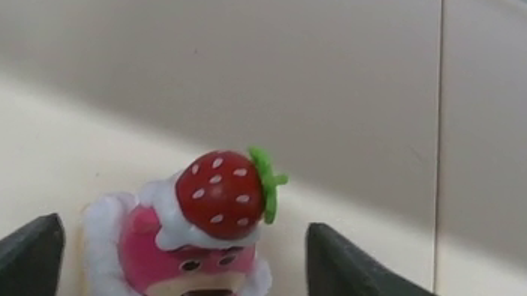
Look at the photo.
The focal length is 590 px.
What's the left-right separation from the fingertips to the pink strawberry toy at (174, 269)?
left by 0.2 cm
